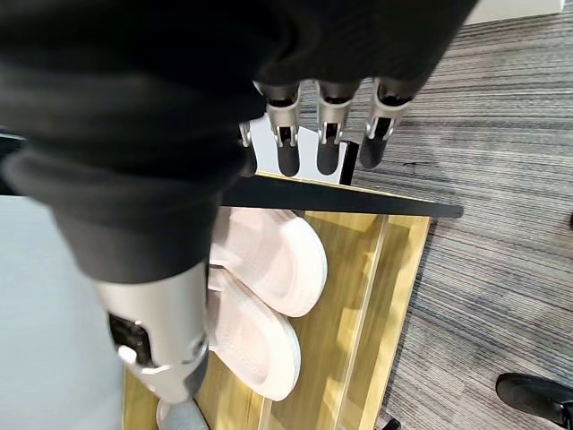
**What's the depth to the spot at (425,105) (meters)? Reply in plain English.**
Relative to the camera, the spot at (425,105) sits at a depth of 0.632 meters.

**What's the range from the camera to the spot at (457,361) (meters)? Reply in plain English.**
The camera sees the spot at (457,361) at a depth of 0.586 meters.

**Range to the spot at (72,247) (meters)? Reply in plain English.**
Along the camera's viewing axis, the spot at (72,247) is 0.057 meters out.

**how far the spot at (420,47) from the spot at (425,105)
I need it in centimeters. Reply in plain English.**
Taking depth into account, the spot at (420,47) and the spot at (425,105) are 68.6 centimeters apart.

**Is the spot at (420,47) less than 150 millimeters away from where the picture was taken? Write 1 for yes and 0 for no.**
1

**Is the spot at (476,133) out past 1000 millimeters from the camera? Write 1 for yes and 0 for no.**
0

